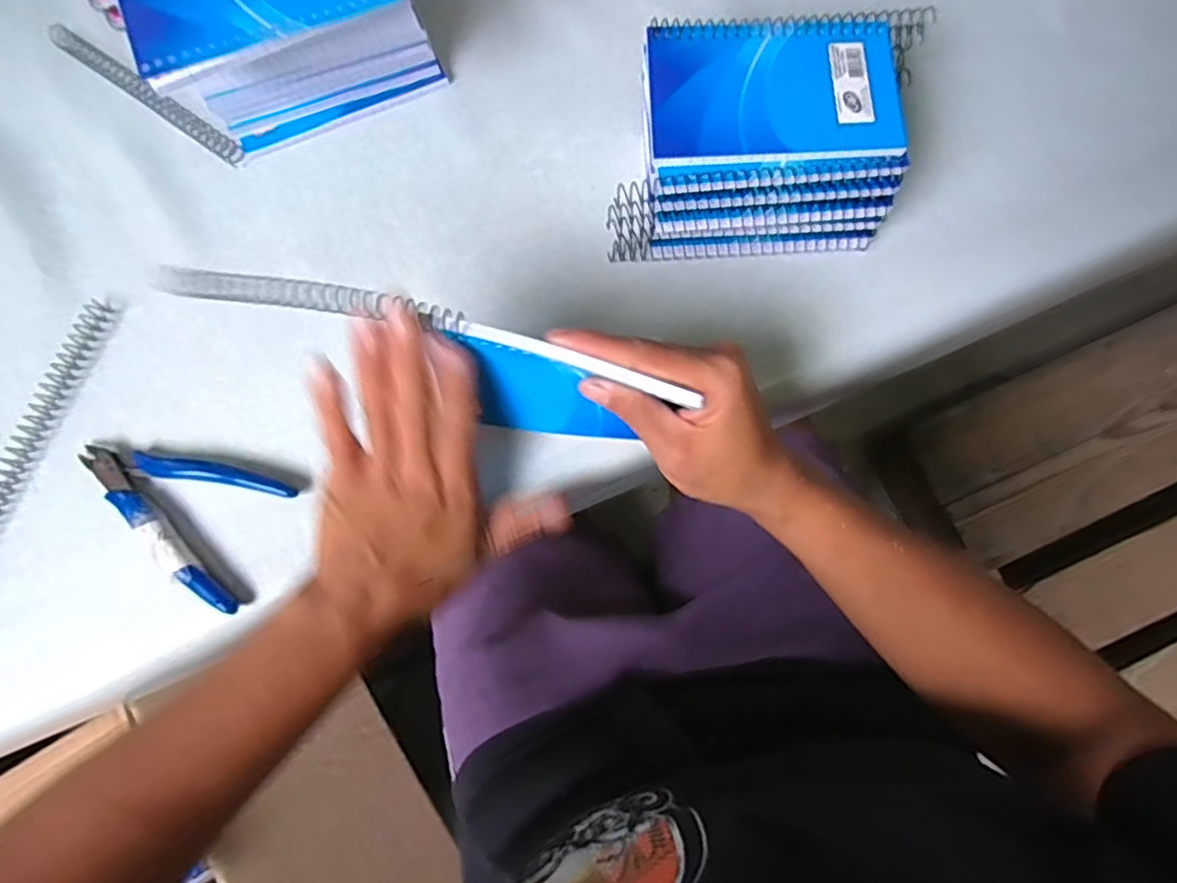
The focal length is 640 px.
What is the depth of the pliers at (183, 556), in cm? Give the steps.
Opposite edges: (86, 446), (237, 613)
Actual size across the line of sight ≈ 11.9 cm
Apparent size = sqrt((237 - 86)^2 + (613 - 446)^2) = 225 px
Distance = focal length * actual size / apparent size = 640 * 11.9 / 225 = 33.8 cm
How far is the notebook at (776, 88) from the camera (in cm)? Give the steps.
Opposite edges: (646, 101), (900, 88)
Actual size across the line of sight ≈ 13.3 cm
Apparent size = sqrt((900 - 646)^2 + (101 - 88)^2) = 254 px
Distance = focal length * actual size / apparent size = 640 * 13.3 / 254 = 33.5 cm
